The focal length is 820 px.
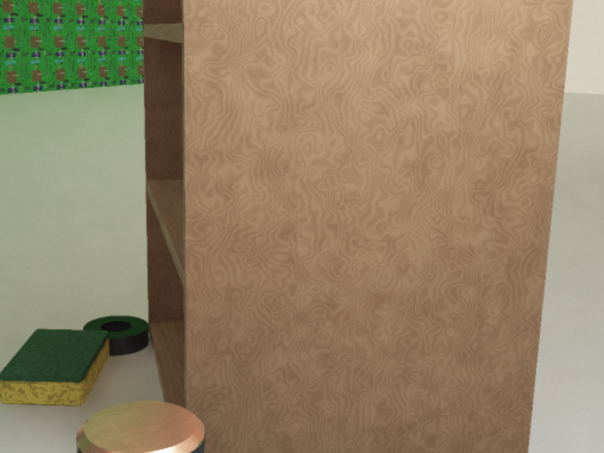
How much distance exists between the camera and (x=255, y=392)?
0.549m

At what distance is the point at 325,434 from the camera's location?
1.870ft

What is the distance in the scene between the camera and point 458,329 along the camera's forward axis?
22.72 inches

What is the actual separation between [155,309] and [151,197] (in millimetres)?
150

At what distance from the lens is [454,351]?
0.581 meters

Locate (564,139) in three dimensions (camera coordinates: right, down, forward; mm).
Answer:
(824, -273, 2619)

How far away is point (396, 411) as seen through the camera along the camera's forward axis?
1.903 feet

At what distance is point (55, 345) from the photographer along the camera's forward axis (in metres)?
0.767

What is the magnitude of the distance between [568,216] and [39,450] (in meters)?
1.134

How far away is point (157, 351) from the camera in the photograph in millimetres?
805

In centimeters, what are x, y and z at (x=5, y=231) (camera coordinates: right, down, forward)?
(-47.8, 0.8, 130.1)

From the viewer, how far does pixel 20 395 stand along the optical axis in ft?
2.308

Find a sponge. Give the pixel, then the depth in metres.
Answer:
(55, 367), 0.717 metres
